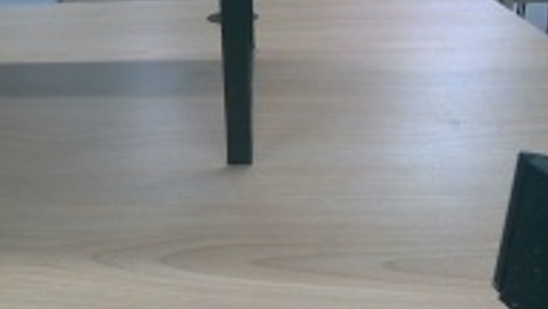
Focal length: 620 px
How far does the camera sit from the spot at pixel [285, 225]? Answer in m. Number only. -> 0.238
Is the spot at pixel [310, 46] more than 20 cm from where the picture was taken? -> yes
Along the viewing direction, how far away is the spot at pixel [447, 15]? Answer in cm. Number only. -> 51.3
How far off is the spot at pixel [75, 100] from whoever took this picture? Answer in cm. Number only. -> 35.7
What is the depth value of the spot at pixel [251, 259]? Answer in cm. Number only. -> 21.8
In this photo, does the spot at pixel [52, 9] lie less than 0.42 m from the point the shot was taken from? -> no
